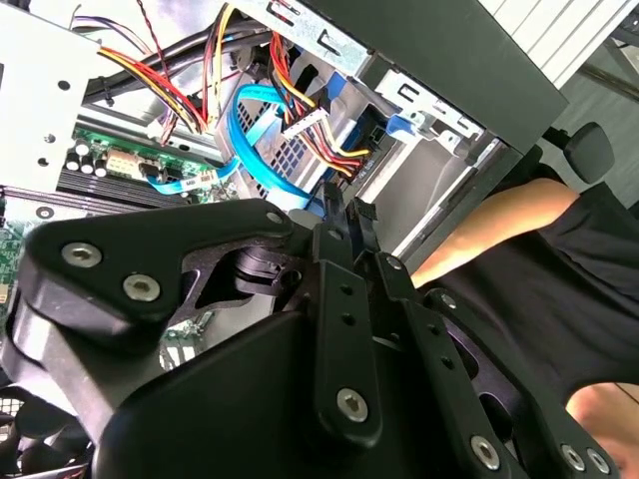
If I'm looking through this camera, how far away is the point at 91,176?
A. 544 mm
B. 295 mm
B.
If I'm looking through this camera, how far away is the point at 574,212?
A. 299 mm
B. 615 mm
B.
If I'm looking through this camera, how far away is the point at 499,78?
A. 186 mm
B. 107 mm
A.
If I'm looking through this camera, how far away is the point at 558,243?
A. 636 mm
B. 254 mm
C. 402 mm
A.
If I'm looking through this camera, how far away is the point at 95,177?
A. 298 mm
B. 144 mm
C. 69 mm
A.
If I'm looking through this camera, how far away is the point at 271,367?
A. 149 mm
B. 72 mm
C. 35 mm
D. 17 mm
B.
